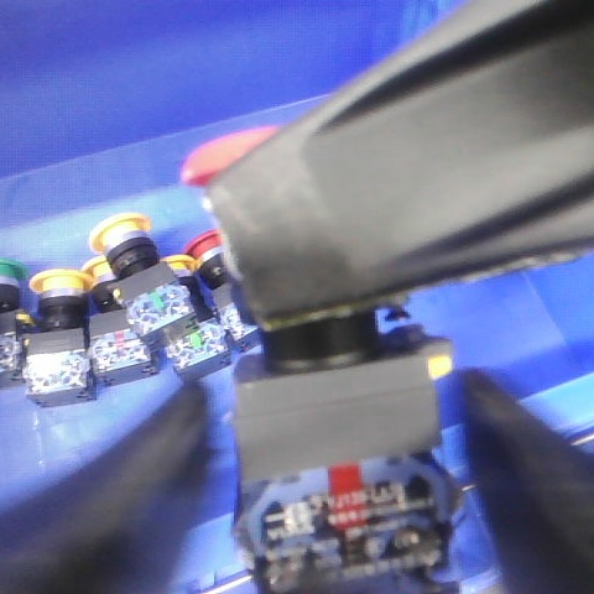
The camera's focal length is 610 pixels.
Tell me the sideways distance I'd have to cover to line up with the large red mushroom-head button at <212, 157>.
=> left by 2.0 cm
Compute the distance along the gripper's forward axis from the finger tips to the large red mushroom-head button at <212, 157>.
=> approx. 0.6 cm
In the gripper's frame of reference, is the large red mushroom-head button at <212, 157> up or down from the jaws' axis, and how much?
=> up by 5.4 cm
